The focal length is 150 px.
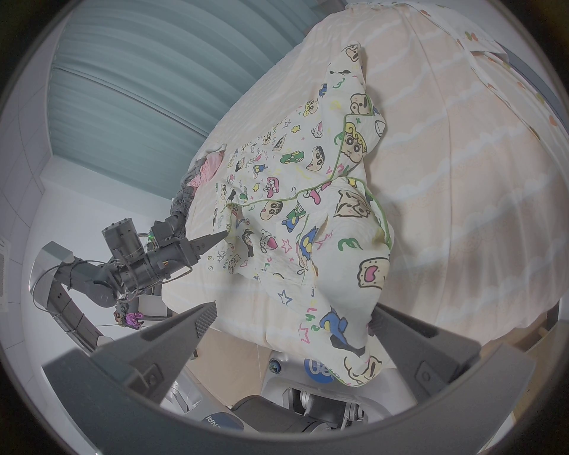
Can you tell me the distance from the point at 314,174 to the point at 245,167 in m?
0.29

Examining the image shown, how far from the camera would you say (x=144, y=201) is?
77.57 inches

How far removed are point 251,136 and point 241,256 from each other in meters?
0.42

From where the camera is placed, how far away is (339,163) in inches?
6.84

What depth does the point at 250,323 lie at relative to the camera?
0.856ft

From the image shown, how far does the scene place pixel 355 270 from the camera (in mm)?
97

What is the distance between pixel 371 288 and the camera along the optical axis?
8.5 cm

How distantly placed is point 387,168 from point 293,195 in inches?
5.85

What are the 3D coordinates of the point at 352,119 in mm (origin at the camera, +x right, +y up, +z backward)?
(86, 135, -158)

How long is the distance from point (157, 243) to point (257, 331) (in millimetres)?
238

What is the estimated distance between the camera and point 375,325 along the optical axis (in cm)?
7.2

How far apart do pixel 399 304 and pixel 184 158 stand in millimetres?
2320

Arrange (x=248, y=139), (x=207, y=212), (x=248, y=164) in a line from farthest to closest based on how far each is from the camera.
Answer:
1. (x=207, y=212)
2. (x=248, y=139)
3. (x=248, y=164)

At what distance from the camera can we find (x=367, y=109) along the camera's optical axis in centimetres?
16.1

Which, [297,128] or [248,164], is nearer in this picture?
[297,128]

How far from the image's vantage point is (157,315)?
5.802 feet

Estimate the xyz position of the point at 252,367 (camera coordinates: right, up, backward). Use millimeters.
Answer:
(-193, -870, -734)

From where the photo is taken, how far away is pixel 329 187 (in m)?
0.18

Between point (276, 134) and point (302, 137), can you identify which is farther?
point (276, 134)

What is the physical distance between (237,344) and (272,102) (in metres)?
1.36

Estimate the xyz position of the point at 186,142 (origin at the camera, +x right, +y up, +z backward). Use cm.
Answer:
(-114.4, 99.7, -147.7)

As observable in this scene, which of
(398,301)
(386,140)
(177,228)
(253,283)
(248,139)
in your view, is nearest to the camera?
(398,301)

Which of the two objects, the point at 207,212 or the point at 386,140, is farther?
the point at 207,212
